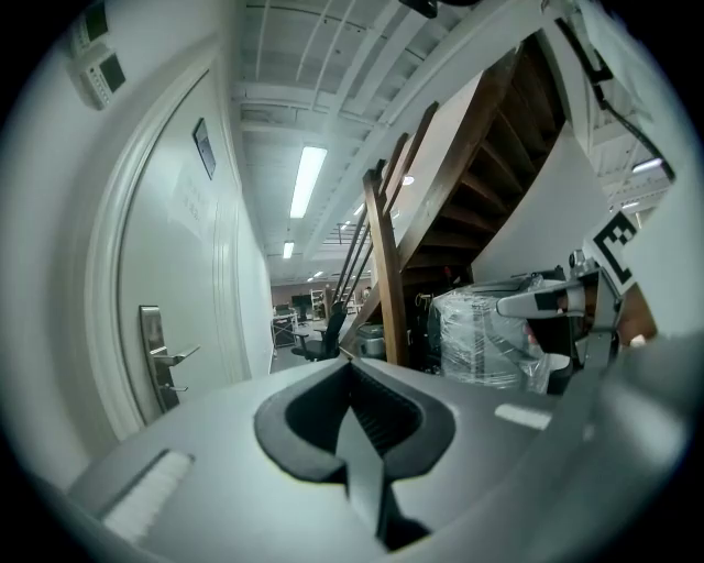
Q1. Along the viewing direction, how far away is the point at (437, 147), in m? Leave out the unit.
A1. 1.604

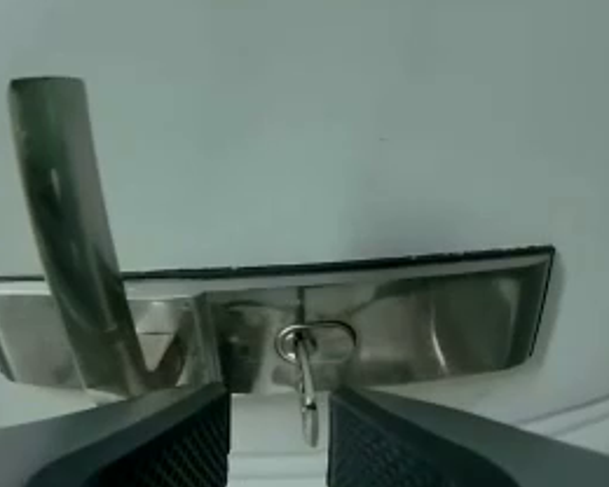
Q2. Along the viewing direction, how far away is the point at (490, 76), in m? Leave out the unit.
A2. 0.138

